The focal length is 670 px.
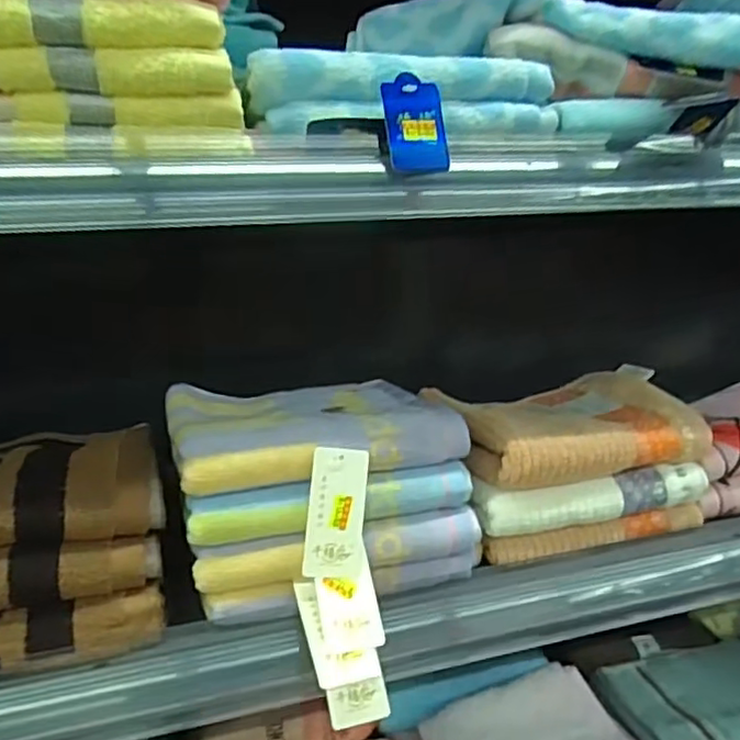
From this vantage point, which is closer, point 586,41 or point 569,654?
point 586,41

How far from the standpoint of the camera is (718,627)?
0.793 m

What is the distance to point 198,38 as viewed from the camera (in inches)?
13.93

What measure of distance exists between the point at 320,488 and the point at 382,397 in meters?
0.139

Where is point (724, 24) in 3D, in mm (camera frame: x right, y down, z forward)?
(226, -220, 425)

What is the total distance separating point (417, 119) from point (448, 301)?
66.6 centimetres

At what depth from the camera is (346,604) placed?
0.403 meters

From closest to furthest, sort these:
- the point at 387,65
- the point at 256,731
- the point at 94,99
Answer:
the point at 94,99
the point at 387,65
the point at 256,731

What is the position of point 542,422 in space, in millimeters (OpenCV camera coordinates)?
(130, 39, 500)

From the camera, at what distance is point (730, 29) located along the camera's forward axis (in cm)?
42.4

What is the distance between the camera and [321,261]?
104.5 cm

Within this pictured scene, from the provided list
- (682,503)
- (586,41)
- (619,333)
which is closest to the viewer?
(586,41)

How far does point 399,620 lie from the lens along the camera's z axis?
61.0 centimetres

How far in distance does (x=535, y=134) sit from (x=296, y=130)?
0.508 ft

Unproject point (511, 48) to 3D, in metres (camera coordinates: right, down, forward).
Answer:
(0.094, -0.213, 0.442)

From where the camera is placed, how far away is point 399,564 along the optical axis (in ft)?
1.455

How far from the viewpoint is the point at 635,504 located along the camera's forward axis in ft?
1.646

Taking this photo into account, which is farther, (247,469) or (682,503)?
(682,503)

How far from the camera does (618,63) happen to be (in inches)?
17.67

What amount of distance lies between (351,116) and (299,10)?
95.4 centimetres

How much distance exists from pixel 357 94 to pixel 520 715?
53.5 centimetres

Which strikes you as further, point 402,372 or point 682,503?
point 402,372

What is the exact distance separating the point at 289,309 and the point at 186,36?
2.308 ft
